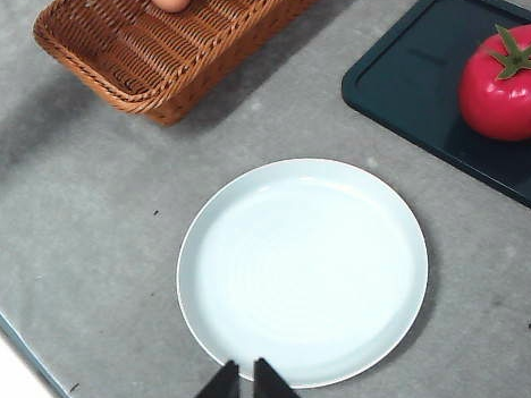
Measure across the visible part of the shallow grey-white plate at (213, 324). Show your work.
Actual size ≈ 18.6 cm
Edges: (187, 231), (419, 309)
Apparent size = √((419 − 187)² + (309 − 231)²) = 245 px
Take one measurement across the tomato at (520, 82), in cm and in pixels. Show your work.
Actual size ≈ 8.1 cm
Edges: (520, 25), (520, 140)
Apparent size = 140 − 25 = 115 px
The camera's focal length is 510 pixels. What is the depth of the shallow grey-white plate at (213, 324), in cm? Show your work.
Distance from the camera = focal length × actual size ÷ apparent size = 510 × 18.6 ÷ 245 = 38.7 cm
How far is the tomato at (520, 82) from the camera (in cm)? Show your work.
Distance from the camera = focal length × actual size ÷ apparent size = 510 × 8.1 ÷ 115 = 35.9 cm
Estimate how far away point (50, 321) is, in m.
0.42
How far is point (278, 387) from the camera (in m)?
0.10
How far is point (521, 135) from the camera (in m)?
0.38
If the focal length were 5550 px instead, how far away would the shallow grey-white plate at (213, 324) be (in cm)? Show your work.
Distance from the camera = focal length × actual size ÷ apparent size = 5550 × 18.6 ÷ 245 = 421.3 cm
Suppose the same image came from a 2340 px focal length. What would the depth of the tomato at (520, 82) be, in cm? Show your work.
Distance from the camera = focal length × actual size ÷ apparent size = 2340 × 8.1 ÷ 115 = 164.8 cm
